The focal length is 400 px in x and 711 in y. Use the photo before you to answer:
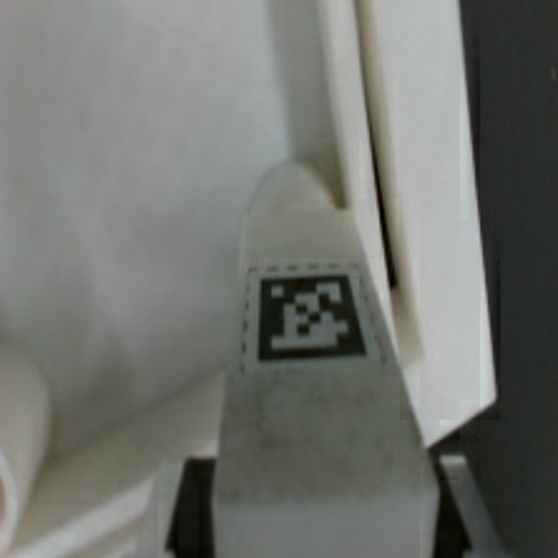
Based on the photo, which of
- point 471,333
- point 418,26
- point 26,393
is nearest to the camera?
point 418,26

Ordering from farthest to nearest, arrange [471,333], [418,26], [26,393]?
[26,393] > [471,333] > [418,26]

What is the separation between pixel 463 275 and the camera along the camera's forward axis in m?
0.12

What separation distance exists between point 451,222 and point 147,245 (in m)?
0.10

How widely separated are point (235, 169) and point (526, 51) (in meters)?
0.10

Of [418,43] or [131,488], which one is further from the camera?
[131,488]

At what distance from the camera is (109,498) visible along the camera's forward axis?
13.5 cm

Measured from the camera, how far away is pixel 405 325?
4.97 inches

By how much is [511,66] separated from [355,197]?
0.06 m

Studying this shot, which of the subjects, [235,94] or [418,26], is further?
[235,94]

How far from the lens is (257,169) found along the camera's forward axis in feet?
0.44

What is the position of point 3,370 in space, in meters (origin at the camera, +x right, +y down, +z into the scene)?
(-0.095, 0.018, 0.139)

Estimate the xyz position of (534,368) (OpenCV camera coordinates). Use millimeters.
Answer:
(102, 20, 158)

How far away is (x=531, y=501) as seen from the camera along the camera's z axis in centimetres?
17.4

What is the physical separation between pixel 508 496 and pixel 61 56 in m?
0.20

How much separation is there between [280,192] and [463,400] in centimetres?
7.0

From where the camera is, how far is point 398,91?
10.5 cm

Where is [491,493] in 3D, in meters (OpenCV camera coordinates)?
(0.092, 0.052, 0.172)

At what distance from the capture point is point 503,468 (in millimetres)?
169

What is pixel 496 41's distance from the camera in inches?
5.06

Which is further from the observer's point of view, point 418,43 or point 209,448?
point 209,448

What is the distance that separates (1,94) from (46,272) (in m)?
0.04

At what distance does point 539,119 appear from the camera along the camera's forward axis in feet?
0.44
